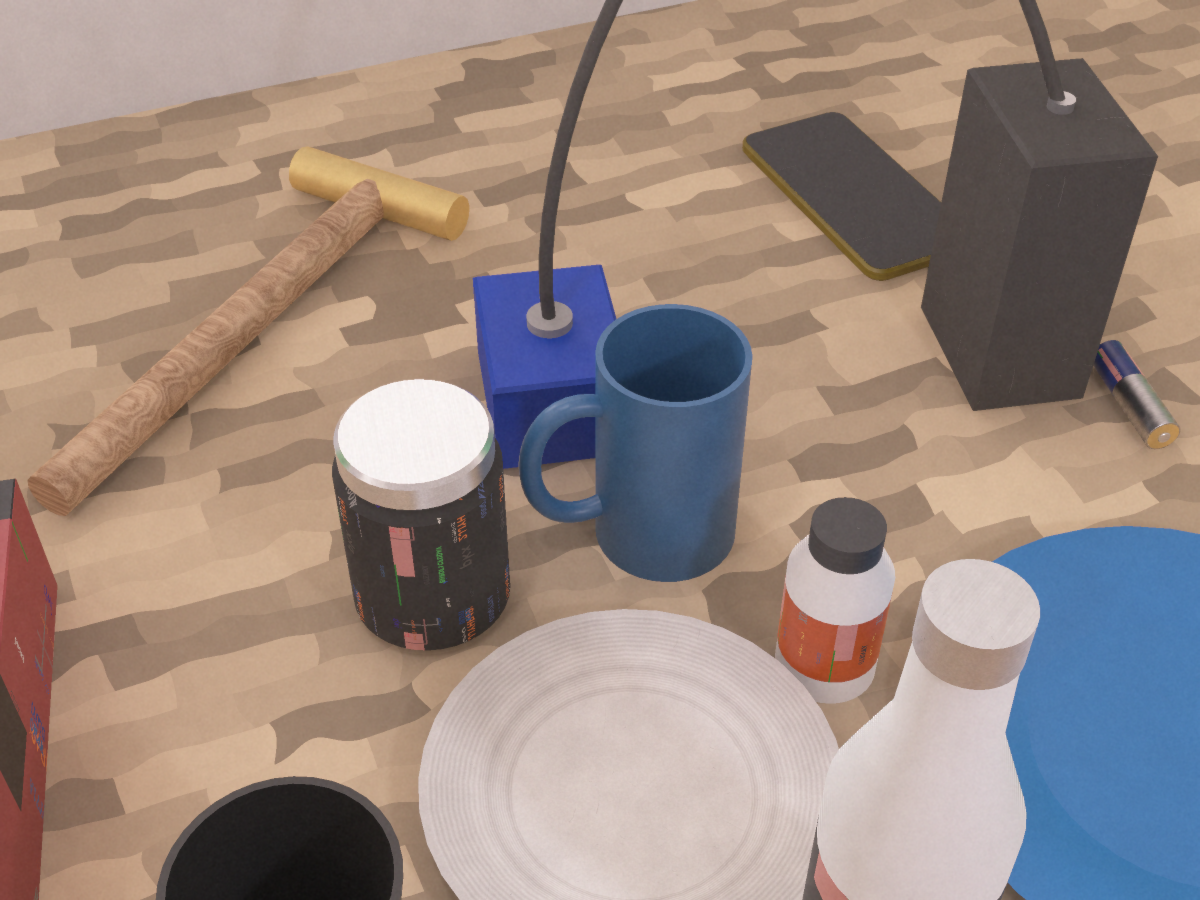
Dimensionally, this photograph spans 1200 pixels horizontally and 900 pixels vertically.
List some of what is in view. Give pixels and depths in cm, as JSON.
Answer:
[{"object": "battery", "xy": [1135, 395], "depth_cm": 76.0}, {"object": "bottle", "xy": [935, 755], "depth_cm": 40.9}]

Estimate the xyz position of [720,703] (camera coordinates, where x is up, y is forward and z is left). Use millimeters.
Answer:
(-107, 635, -51)

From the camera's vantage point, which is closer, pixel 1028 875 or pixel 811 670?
pixel 1028 875

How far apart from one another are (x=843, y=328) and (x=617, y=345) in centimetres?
20.6

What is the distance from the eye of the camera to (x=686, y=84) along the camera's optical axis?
1002 mm

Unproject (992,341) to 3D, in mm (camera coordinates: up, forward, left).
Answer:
(54, 740, -194)

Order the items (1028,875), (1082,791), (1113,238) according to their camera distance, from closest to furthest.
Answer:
(1028,875) → (1082,791) → (1113,238)

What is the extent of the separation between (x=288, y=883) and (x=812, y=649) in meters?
0.228

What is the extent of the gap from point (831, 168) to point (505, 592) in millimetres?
389

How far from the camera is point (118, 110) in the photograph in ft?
3.183

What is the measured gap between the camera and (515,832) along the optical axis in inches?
23.37

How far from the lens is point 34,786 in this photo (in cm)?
59.6

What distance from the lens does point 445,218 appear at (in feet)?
2.822

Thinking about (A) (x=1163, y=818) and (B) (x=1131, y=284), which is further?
(B) (x=1131, y=284)

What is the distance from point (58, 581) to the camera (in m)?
0.692

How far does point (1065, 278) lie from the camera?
0.719 m

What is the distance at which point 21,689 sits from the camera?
1.960 feet

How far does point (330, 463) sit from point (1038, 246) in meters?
0.357
